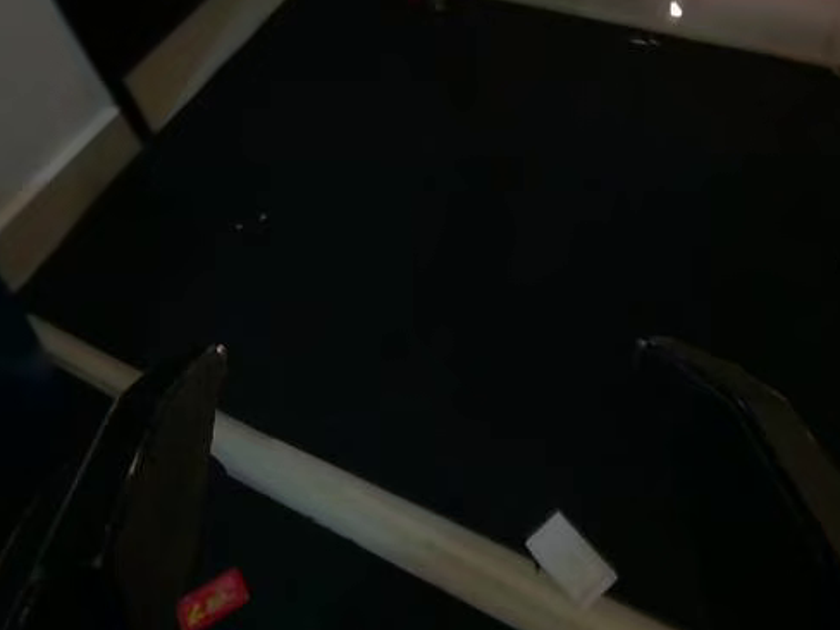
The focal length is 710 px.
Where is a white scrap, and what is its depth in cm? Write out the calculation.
Location: (572, 553)
Edge pixels: (551, 578), (589, 543)
Apparent size = √((589 - 551)² + (578 - 543)²) = 52 px
True size ≈ 5.5 cm
Depth = focal length · true size / apparent size = 710 · 5.5 / 52 = 75.1 cm
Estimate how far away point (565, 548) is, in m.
0.752
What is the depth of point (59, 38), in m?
1.008
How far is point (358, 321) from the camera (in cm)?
95.4
